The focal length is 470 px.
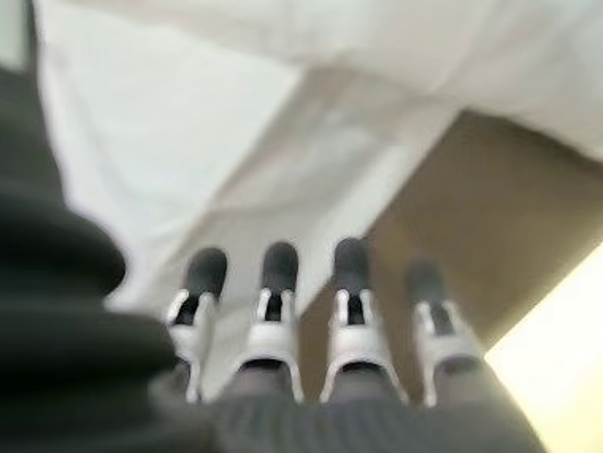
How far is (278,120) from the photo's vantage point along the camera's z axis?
409 mm

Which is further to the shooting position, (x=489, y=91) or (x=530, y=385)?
(x=530, y=385)

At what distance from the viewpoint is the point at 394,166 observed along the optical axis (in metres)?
0.46

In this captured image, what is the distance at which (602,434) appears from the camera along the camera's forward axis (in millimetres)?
505

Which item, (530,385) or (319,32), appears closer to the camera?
(319,32)

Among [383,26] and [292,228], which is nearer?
[383,26]

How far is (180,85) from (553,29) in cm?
34.9

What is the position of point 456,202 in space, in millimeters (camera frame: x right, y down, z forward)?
(146, -23, 446)

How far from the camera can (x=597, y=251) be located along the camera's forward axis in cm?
41.3

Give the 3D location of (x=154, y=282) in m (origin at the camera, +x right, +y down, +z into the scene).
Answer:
(-0.149, 0.056, 0.480)

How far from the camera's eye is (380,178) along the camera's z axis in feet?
1.52

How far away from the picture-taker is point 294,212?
467mm

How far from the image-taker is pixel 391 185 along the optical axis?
469mm

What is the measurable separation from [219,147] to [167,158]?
0.08 m

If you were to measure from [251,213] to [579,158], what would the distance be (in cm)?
29.4

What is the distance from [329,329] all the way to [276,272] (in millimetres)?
391

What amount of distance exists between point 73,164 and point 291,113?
0.36 meters

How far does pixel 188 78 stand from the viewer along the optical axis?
486 mm

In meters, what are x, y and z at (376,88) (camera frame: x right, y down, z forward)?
(0.065, -0.121, 0.414)

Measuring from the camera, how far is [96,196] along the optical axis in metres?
0.57

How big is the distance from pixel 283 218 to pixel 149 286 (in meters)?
0.15
